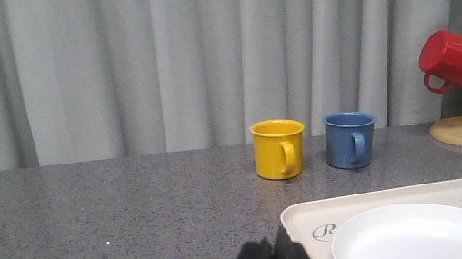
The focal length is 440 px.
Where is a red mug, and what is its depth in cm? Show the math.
Location: (452, 56)
Opposite edges: (442, 91), (459, 36)
Span in the image = sqrt((459 - 442)^2 + (91 - 36)^2) = 58 px
Physical span: about 8.7 cm
Distance = focal length * physical span / span in the image = 440 * 8.7 / 58 = 66.0 cm
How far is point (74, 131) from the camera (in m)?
0.727
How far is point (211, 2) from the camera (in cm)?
72.0
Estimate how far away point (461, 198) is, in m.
0.548
